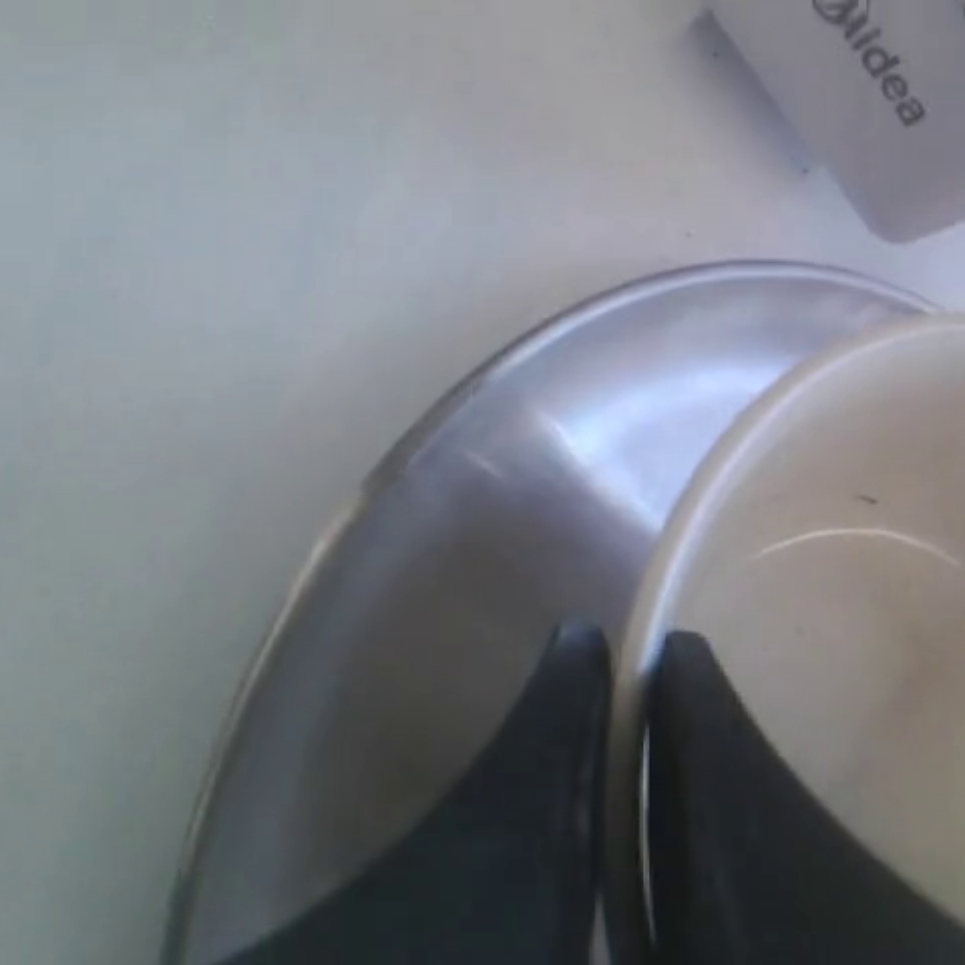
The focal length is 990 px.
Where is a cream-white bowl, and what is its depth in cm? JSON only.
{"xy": [955, 644], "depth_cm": 17.9}
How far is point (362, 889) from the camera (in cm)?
6.6
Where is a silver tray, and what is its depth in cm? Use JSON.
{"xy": [475, 606], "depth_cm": 18.0}
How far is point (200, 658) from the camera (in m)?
0.160
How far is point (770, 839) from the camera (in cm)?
7.5
